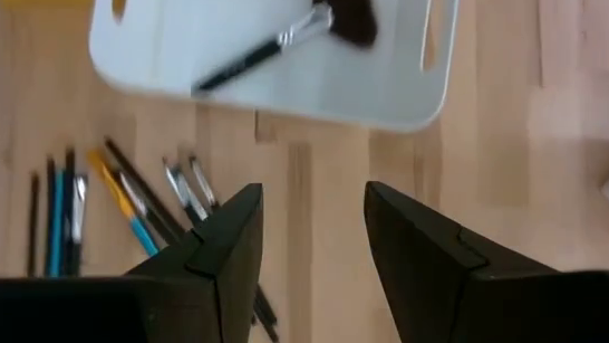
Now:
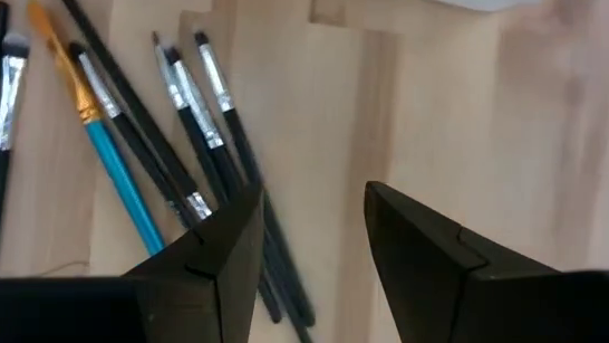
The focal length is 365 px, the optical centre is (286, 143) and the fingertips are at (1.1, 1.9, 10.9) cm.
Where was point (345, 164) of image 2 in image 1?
[285, 226]
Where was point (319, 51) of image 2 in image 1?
[263, 159]
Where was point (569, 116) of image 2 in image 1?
[417, 180]
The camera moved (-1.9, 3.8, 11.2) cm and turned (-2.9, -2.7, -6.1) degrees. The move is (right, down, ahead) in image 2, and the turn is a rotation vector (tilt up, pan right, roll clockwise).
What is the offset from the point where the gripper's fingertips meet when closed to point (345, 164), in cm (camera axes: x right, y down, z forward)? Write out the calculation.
Same point in image 1: (285, 226)
Lens distortion: small
Without the rotation = (285, 226) rotated by (2.9, 2.7, 6.1) degrees = (294, 207)
Disparity in x = 294 - 345 = -51 px
Pixels from centre = 294 - 286 = 8 px
Depth = (focal length × move right - pixels from centre × move ahead) / disparity = (365 × (-1.9) - 8 × 11.2) / (-51) = (-693.5 - 89.6) / (-51) = -783.1 / (-51) = 15.4 cm
Right of the camera = (x - centre x) × depth / focal length = (345 - 286) × 15.4 / 365 = 2.5 cm
Down from the camera = (y - centre y) × depth / focal length = (164 - 143) × 15.4 / 365 = 0.9 cm
Offset = (right, down, depth) - fingertips = (2.5, 0.9, 15.4) - (1.1, 1.9, 10.9) = (1.4, -1.0, 4.5) cm
Between the fingers? no
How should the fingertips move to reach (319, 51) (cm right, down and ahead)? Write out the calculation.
Same point in image 1: (263, 159)
Lens distortion: small
Without the rotation = (263, 159) rotated by (2.9, 2.7, 6.1) degrees = (280, 139)
Disparity in y = 139 - 51 = 88 px
Pixels from centre = 139 - 143 = -4 px
Depth = (focal length × move down - pixels from centre × move ahead) / disparity = (365 × 3.8 - (-4) × 11.2) / 88 = (1387 - (-44.8)) / 88 = 1431.8 / 88 = 16.3 cm
Right of the camera = (x - centre x) × depth / focal length = (319 - 286) × 16.3 / 365 = 1.5 cm
Down from the camera = (y - centre y) × depth / focal length = (51 - 143) × 16.3 / 365 = -4.1 cm
Offset = (right, down, depth) - fingertips = (1.5, -4.1, 16.3) - (1.1, 1.9, 10.9) = (0.4, -6.0, 5.4) cm
Between the fingers? no
